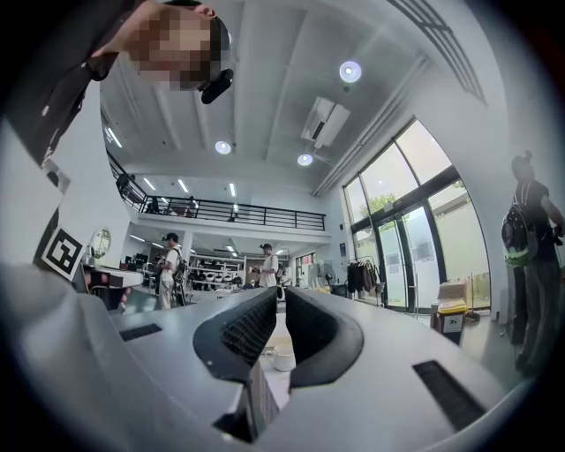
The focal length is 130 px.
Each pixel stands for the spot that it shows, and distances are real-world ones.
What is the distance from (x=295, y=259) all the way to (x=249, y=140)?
6.61 m

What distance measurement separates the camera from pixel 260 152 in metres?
5.12

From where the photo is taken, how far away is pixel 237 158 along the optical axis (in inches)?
204.17

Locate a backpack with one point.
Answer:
[516,239]

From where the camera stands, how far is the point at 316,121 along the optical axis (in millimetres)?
2954

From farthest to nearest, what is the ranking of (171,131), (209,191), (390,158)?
(209,191)
(171,131)
(390,158)

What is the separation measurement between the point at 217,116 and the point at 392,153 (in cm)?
567.0

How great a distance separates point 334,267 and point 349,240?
3.682ft

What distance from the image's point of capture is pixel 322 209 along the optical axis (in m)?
5.58

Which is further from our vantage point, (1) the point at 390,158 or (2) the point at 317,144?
(2) the point at 317,144

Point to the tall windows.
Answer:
(415, 222)

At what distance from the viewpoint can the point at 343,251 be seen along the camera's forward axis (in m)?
4.08

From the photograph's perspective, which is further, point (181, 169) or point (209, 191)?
point (209, 191)

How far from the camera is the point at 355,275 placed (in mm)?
3230

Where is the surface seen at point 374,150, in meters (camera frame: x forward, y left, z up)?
(3.198, -2.738, 2.147)

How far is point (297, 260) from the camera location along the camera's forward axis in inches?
303.02

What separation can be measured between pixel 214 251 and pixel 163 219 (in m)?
3.57

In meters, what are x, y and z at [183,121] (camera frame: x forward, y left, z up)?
(3.565, 3.745, 3.824)

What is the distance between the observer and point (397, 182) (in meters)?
2.69
